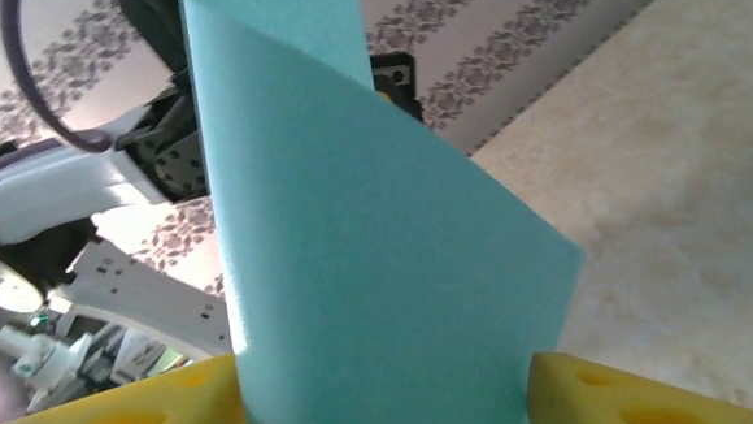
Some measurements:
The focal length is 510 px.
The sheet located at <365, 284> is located 27 mm from the end effector's fingertips.
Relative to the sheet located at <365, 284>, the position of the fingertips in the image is lower.
